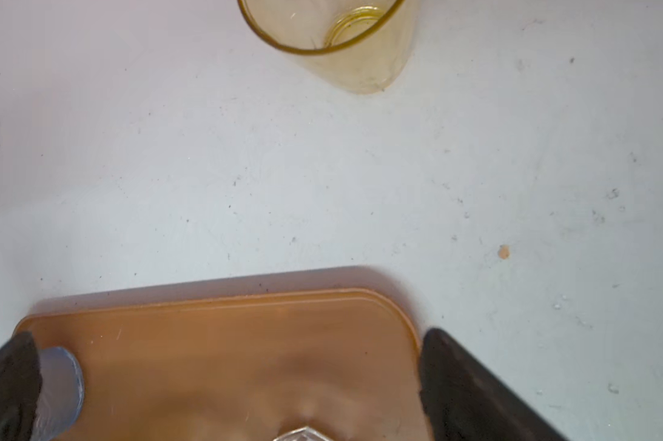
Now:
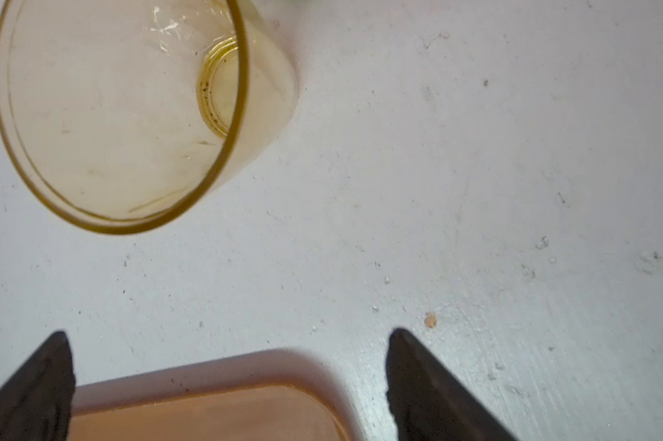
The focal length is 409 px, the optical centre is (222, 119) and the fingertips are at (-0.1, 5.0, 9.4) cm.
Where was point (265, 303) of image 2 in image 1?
[354, 225]
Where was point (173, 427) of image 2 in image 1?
[254, 324]
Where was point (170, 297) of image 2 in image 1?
[270, 214]
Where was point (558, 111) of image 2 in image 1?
[635, 87]
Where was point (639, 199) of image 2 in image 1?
out of view
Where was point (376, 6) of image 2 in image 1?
out of view
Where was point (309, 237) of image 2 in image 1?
[401, 173]
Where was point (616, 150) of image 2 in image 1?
out of view
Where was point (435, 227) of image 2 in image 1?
[515, 173]
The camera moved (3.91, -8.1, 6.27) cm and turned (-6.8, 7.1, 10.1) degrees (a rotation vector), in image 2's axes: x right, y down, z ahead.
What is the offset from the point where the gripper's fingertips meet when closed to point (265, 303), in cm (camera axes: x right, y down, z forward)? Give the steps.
Match in image 1: (354, 225)
Lens distortion: small
Corrected for the turn = (354, 225) rotated by (6.8, -7.1, -10.1) degrees = (309, 153)
Shift in y = 153 - 303 = -150 px
Pixels from centre = 153 - 119 = 34 px
Depth = (focal length × move down - pixels from centre × move ahead) / shift = (409 × (-8.1) - 34 × 6.27) / (-150) = (-3312.9 - 213.18) / (-150) = -3526.08 / (-150) = 23.5 cm
Right of the camera ≈ 2.5 cm
Down from the camera ≈ 9.9 cm
Offset = (right, down, depth) - fingertips = (2.5, 9.9, 23.5) - (-0.1, 5.0, 9.4) = (2.6, 4.9, 14.1) cm
Would the fingertips close on that exact spot? no
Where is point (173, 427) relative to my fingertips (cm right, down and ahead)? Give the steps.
Match in image 1: (254, 324)
Lens distortion: small
Corrected for the turn = (254, 324) rotated by (6.8, -7.1, -10.1) degrees = (232, 262)
Shift in y = 262 - 427 = -165 px
Pixels from centre = 262 - 119 = 143 px
Depth = (focal length × move down - pixels from centre × move ahead) / shift = (409 × (-8.1) - 143 × 6.27) / (-165) = (-3312.9 - 896.61) / (-165) = -4209.51 / (-165) = 25.5 cm
Right of the camera ≈ -3.1 cm
Down from the camera ≈ 18.0 cm
Offset = (right, down, depth) - fingertips = (-3.1, 18.0, 25.5) - (-0.1, 5.0, 9.4) = (-3.0, 13.0, 16.1) cm
Would the fingertips close on that exact spot? no
